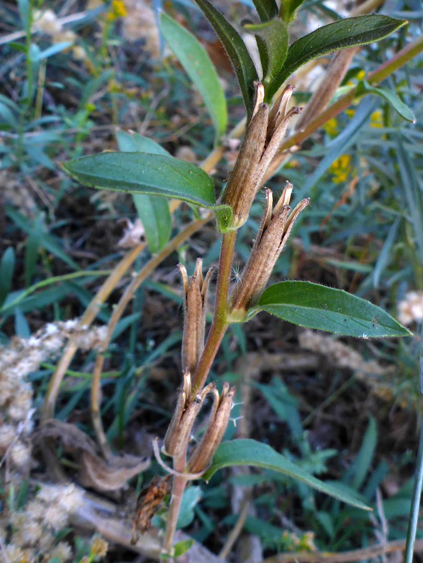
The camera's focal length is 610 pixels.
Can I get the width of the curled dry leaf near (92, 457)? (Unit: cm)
about 1.1 centimetres
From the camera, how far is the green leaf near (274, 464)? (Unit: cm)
about 14.2 centimetres
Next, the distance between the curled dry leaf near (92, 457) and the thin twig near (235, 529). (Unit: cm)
about 5.6 centimetres
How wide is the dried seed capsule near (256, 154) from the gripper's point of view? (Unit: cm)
about 0.6 centimetres
